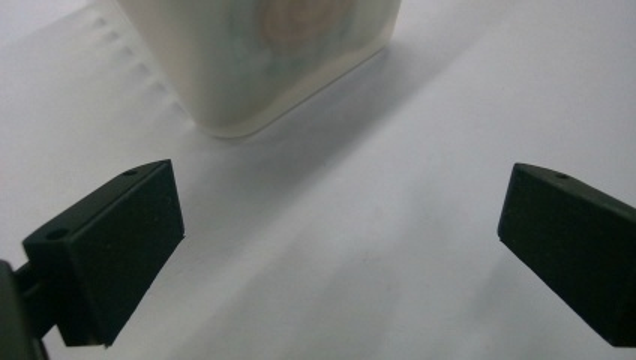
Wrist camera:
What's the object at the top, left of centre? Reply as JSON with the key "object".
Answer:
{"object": "pale translucent container"}
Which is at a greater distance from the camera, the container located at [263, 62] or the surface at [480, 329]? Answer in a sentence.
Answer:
In this photo, of the container located at [263, 62] and the surface at [480, 329], the more distant one is the container located at [263, 62].
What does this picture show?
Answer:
It shows an open gripper with dark fingers above a white surface, near a whitish container.
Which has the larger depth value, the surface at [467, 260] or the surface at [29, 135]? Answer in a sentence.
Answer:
Between the surface at [467, 260] and the surface at [29, 135], the object deeper in the scene is the surface at [29, 135].
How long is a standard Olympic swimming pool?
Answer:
50 metres
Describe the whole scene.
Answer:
A pale, translucent container with rounded corners stands on a plain white surface, partly cut off by the top of the frame. It has a blurry reddish-brown and greenish pattern on or behind its side. Two dark gripper fingers reach in from the left and right, with nothing between them.
